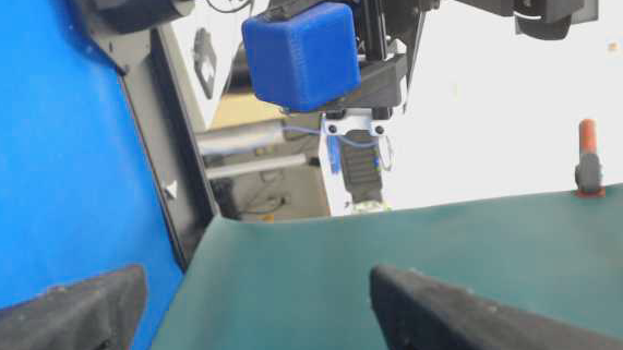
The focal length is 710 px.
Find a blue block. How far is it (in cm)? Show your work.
Pixel: (301, 58)
Edge pixels: (249, 70), (355, 49)
Span in the image = sqrt((355 - 249)^2 + (70 - 49)^2) = 108 px
Real span ≈ 5.1 cm
Depth = focal length * real span / span in the image = 710 * 5.1 / 108 = 33.5 cm
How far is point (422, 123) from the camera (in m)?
3.143
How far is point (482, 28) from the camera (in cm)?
306.3
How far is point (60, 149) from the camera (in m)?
0.639
